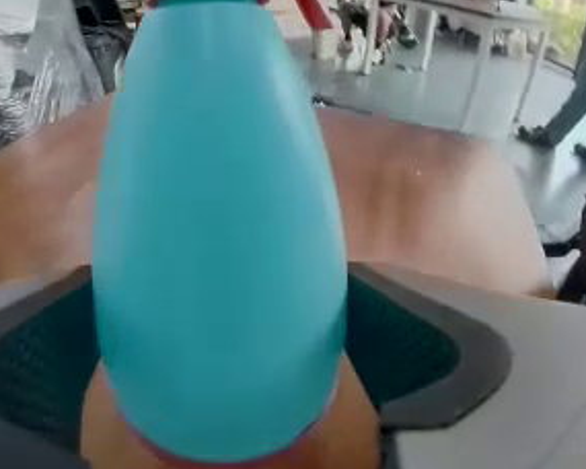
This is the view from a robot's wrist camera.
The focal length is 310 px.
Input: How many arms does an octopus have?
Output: Eight arms
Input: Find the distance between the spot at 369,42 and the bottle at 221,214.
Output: 2.77 m
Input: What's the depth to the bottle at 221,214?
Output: 0.06 m
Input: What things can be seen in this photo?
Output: There is a teal bottle, two gripper jaws, a brown tabletop, a white table, clear plastic and part of a person's leg and shoe.
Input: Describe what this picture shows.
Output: A smooth teal bottle stands between the dark jaws of a gripper, in front of a brown tabletop, with a room with a grey floor and a white table in the background.
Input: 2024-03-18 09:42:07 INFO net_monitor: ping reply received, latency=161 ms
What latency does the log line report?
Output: 161 ms
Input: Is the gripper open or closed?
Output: The gripper is at least partly open, with its jaws apart on either side of an object.
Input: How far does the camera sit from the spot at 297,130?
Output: 0.06 m
